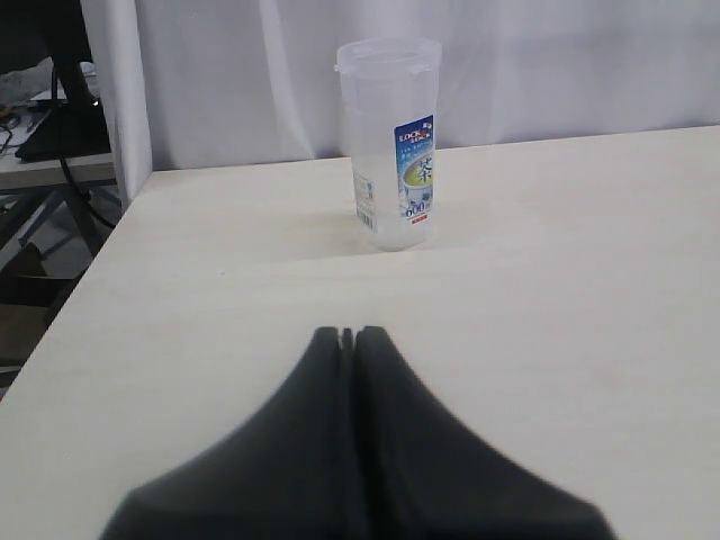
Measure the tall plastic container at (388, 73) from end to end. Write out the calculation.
Real size ≈ 18.1 cm
Endpoints: (388, 38), (388, 250)
Size in the image = 250 - 38 = 212 px
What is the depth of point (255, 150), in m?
0.679
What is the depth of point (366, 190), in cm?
47.6
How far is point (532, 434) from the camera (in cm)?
32.2
